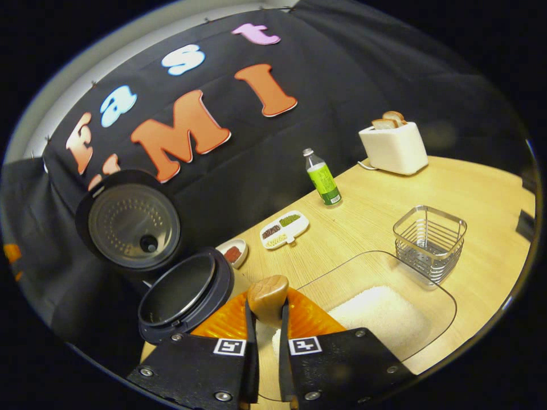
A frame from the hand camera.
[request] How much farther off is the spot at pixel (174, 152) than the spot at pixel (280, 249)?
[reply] The front-to-back separation from the spot at pixel (280, 249) back to the spot at pixel (174, 152) is 11.4 cm.
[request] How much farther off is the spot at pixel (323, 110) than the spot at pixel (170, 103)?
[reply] The front-to-back separation from the spot at pixel (170, 103) back to the spot at pixel (323, 110) is 12.3 cm.
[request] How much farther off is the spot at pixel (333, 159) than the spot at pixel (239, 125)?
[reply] The front-to-back separation from the spot at pixel (239, 125) back to the spot at pixel (333, 159) is 10.9 cm.
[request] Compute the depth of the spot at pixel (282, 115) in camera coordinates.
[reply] The distance from the camera to the spot at pixel (282, 115) is 66.1 cm.
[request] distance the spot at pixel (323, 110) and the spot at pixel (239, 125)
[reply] Going straight from the spot at pixel (323, 110) to the spot at pixel (239, 125) covers 37.5 cm.
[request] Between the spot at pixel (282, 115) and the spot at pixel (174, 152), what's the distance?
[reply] A straight line from the spot at pixel (282, 115) to the spot at pixel (174, 152) would be 47.6 cm long.
